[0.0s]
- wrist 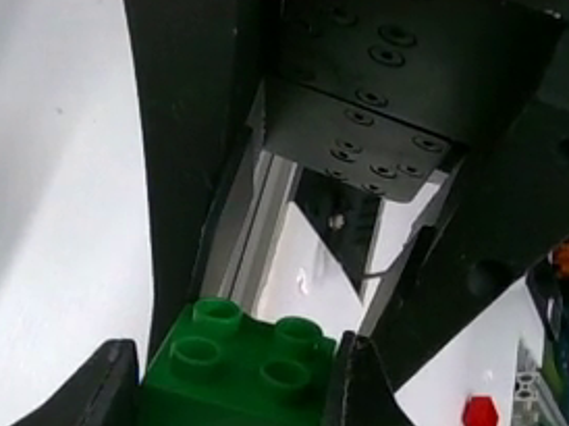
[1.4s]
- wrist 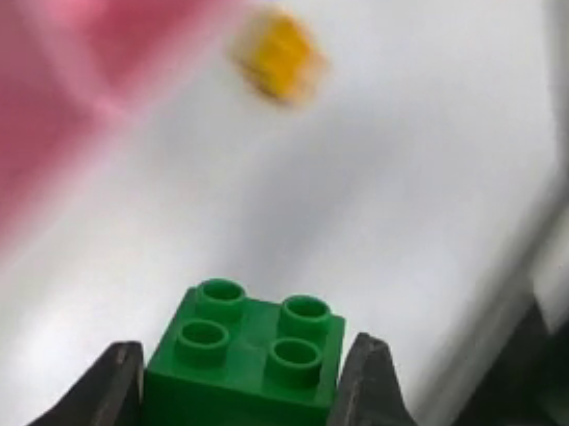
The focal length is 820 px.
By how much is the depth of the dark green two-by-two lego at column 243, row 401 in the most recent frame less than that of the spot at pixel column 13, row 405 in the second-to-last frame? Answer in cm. 21.2 cm
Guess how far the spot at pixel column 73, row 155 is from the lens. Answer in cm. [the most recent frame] around 23.8 cm
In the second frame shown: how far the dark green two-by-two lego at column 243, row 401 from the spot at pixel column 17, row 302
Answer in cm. around 18.9 cm
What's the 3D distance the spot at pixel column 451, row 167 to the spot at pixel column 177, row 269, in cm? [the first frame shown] around 6.2 cm
